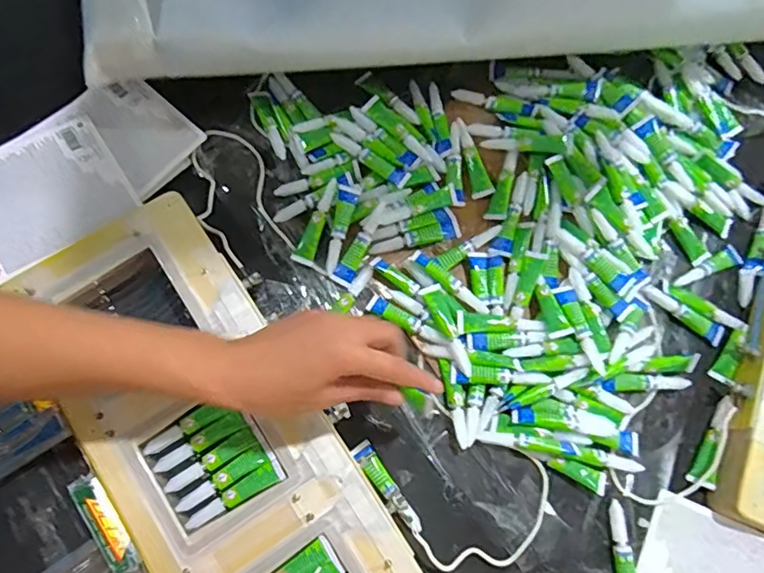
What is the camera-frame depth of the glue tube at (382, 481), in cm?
44.4
